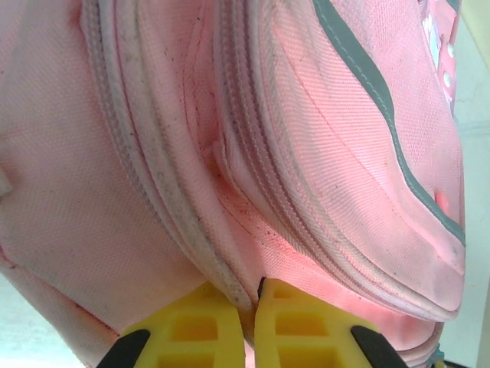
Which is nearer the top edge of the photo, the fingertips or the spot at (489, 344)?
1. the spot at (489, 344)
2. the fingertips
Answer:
2
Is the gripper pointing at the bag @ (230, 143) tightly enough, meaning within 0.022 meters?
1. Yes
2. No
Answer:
2
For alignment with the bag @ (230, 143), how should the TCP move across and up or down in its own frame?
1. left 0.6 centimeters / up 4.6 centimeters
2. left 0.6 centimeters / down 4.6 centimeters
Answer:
1
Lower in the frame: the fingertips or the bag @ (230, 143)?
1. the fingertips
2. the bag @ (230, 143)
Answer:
1
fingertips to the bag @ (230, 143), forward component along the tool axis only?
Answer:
0.8 centimeters.
